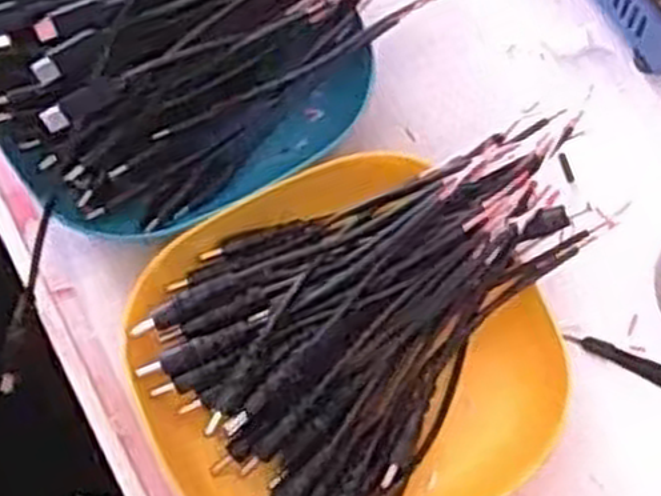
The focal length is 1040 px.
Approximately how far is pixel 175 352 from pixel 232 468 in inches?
1.79

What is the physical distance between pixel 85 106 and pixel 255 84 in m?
0.063

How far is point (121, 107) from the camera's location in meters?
0.408

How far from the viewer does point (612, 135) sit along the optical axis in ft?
1.398

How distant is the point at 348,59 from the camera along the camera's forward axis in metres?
0.418

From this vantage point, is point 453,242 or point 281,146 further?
point 281,146

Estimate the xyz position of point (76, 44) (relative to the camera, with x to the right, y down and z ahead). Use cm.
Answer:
(-9.4, -7.6, 40.7)

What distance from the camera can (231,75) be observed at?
41.6 cm

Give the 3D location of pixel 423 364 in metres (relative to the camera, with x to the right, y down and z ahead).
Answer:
(0.033, 0.042, 0.374)

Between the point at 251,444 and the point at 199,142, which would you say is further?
the point at 199,142

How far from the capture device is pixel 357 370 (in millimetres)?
373

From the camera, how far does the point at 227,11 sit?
1.365ft

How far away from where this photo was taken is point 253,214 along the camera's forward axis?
0.392 metres

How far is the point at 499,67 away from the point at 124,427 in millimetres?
209

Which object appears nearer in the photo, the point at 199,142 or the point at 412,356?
the point at 412,356

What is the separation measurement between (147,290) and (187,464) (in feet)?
0.206

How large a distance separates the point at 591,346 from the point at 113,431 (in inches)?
7.13

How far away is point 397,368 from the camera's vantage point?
1.223ft

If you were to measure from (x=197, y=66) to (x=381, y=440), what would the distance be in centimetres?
16.0

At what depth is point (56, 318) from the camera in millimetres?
418

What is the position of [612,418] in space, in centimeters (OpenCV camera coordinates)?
(10.6, 6.5, 38.6)
